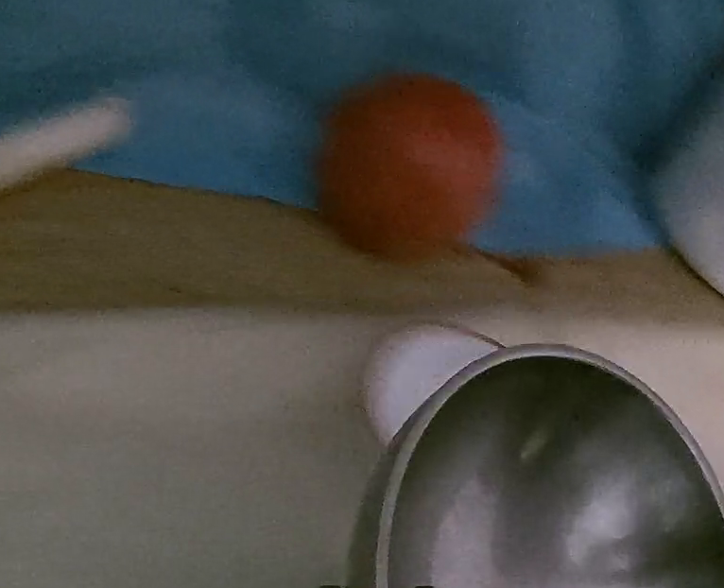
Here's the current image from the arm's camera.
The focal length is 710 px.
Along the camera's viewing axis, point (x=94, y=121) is 0.26 meters out.
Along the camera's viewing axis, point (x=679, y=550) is 0.17 meters out.
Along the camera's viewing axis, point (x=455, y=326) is 0.34 meters out.
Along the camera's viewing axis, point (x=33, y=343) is 0.27 meters out.
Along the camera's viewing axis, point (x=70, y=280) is 0.24 meters out.
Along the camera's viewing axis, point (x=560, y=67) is 0.30 meters out.
